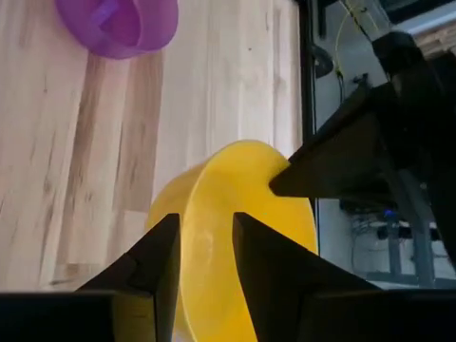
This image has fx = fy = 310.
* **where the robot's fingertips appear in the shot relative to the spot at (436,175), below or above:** Below
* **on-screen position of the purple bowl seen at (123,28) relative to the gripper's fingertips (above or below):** Above
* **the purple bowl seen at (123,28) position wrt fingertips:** Left: 71 mm, up: 83 mm, forward: 249 mm
